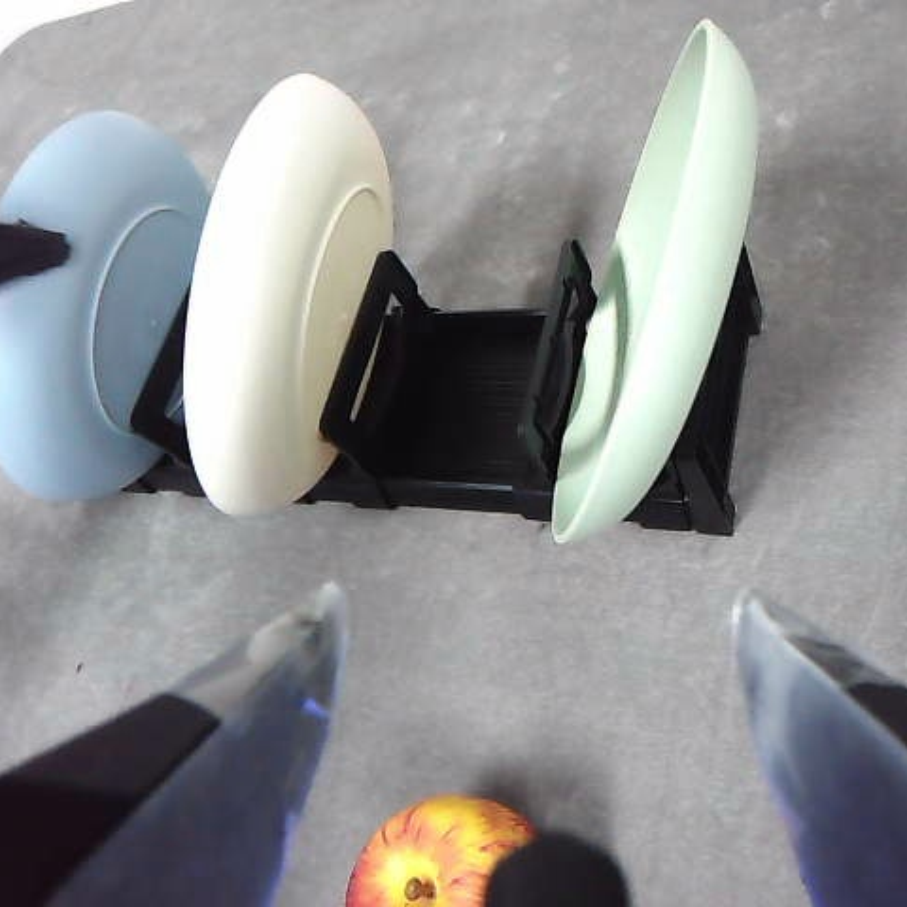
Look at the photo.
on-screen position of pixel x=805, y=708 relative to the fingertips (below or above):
below
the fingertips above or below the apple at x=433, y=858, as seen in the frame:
above
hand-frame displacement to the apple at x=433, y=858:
left: 37 mm, down: 164 mm and forward: 107 mm
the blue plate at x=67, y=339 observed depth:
381 mm
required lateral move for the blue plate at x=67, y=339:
left
